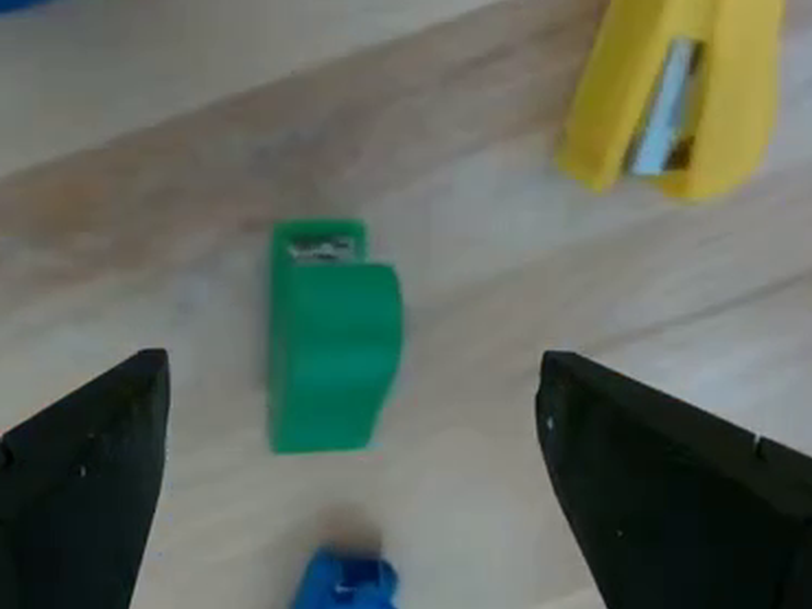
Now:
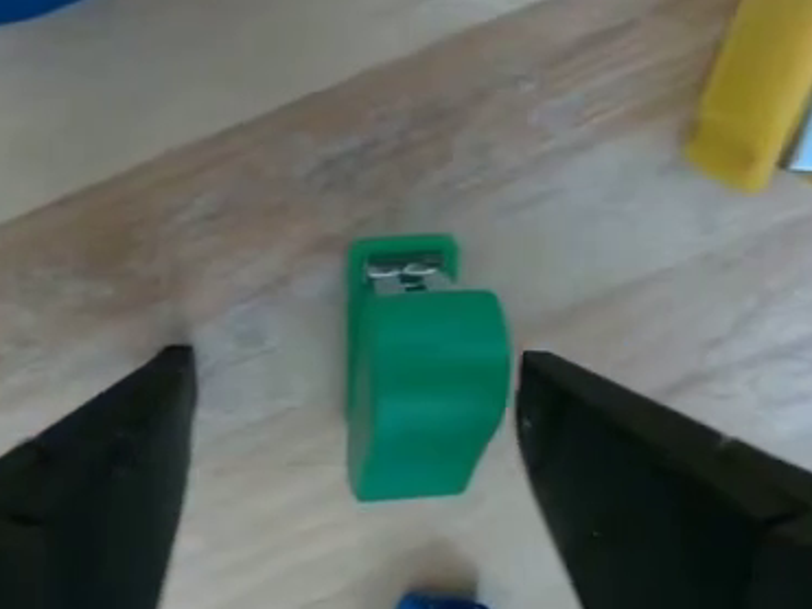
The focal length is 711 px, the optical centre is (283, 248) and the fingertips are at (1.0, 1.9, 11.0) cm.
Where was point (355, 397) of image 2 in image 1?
[274, 357]
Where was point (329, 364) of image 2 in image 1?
[253, 328]
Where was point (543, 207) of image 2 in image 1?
[437, 198]
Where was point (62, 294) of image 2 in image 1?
[14, 262]
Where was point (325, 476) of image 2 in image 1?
[245, 429]
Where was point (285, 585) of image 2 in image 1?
[209, 532]
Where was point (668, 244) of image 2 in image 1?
[540, 235]
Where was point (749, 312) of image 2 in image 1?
[611, 297]
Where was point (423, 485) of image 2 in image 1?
[331, 439]
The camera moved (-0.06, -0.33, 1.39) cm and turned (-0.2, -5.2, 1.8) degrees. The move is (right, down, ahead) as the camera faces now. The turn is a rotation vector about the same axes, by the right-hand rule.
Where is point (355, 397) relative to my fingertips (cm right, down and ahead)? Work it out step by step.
Match in image 1: (274, 357)
Lens distortion: small
Without the rotation = (274, 357) rotated by (0.2, 5.2, -1.8) degrees = (342, 354)
Disparity in y = 354 − 397 = -43 px
Pixels from centre = 354 − 248 = 106 px
Depth = (focal length × move down − pixels from centre × move ahead) ÷ disparity = (711 × (-0.33) − 106 × 1.39) ÷ (-43) = (-234.63 − 147.34) ÷ (-43) = -381.97 ÷ (-43) = 8.9 cm
Right of the camera = (x − centre x) × depth ÷ focal length = (355 − 283) × 8.9 ÷ 711 = 0.9 cm
Down from the camera = (y − centre y) × depth ÷ focal length = (397 − 248) × 8.9 ÷ 711 = 1.9 cm
From the fingertips = (right, down, depth) − fingertips = (0.9, 1.9, 8.9) − (1.0, 1.9, 11.0) = (-0.1, 0.0, -2.1) cm
Between the fingers? yes
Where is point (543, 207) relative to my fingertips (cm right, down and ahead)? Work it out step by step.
Match in image 1: (437, 198)
Lens distortion: small
Without the rotation = (437, 198) rotated by (0.2, 5.2, -1.8) degrees = (504, 188)
Disparity in x = 504 − 543 = -39 px
Pixels from centre = 504 − 283 = 221 px
Depth = (focal length × move right − pixels from centre × move ahead) ÷ disparity = (711 × (-0.06) − 221 × 1.39) ÷ (-39) = (-42.66 − 307.19) ÷ (-39) = -349.85 ÷ (-39) = 9.0 cm
Right of the camera = (x − centre x) × depth ÷ focal length = (543 − 283) × 9.0 ÷ 711 = 3.3 cm
Down from the camera = (y − centre y) × depth ÷ focal length = (207 − 248) × 9.0 ÷ 711 = -0.5 cm
From the fingertips = (right, down, depth) − fingertips = (3.3, -0.5, 9.0) − (1.0, 1.9, 11.0) = (2.3, -2.4, -2.0) cm
Between the fingers? no
